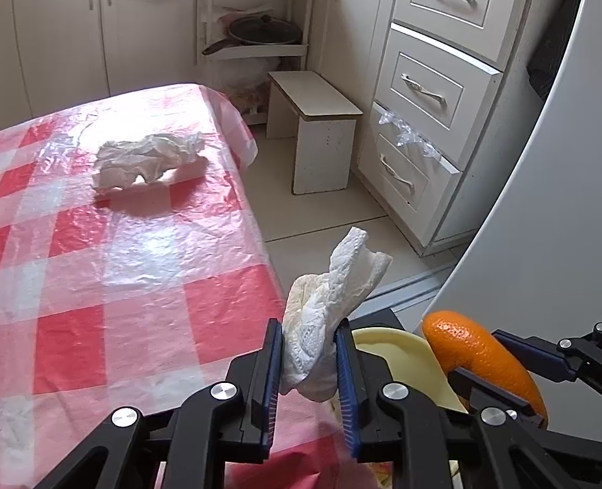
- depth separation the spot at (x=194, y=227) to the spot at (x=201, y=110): 6 inches.
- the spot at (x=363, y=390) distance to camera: 3 inches.
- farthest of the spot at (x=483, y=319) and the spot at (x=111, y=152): The spot at (x=483, y=319).
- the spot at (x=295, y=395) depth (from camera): 6 inches.
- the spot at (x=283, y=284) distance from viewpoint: 30 inches.
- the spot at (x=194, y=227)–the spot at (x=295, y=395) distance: 6 inches.
